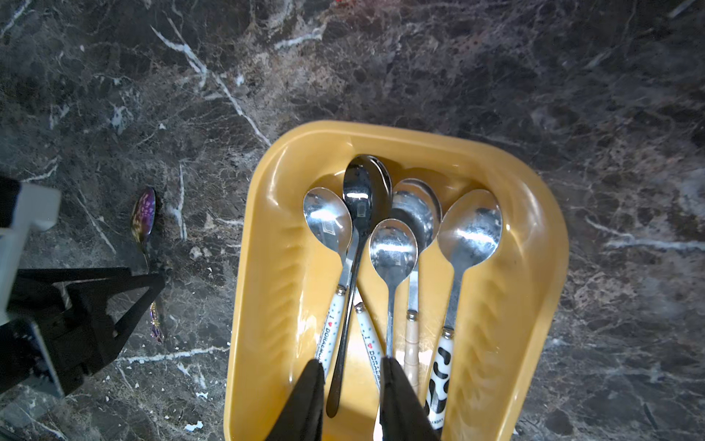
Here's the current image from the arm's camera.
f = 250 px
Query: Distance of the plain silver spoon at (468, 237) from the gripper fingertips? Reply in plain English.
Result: It measures 110 millimeters.
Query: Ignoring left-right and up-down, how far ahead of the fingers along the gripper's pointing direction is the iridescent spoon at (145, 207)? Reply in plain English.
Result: The iridescent spoon at (145, 207) is 170 millimeters ahead.
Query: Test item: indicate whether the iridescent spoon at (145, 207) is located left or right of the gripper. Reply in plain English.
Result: Left!
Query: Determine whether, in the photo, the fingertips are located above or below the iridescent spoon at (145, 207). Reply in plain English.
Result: The fingertips appear below the iridescent spoon at (145, 207) in the photo.
